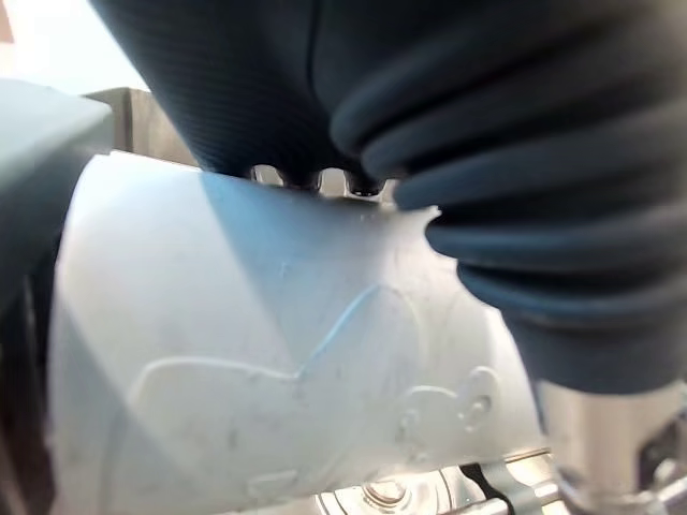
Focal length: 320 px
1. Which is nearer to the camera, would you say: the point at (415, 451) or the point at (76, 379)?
The point at (76, 379).
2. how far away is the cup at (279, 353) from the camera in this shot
7.6 cm.
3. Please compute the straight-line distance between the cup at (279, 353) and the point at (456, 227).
4.9 cm.
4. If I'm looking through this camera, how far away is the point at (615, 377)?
6.5 cm.
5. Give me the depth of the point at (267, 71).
7.1 cm.
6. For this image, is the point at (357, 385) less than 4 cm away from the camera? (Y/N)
N.
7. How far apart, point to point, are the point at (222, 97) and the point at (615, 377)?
10.3 cm.
